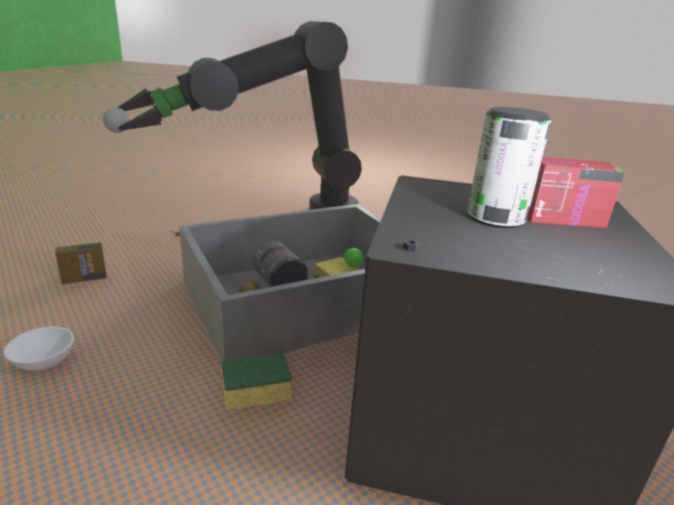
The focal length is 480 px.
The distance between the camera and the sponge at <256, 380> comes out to 0.65 m.
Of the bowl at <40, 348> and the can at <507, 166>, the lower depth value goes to the can.
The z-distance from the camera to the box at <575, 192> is 0.53 m.
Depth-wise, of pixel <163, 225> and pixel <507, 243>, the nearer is pixel <507, 243>.
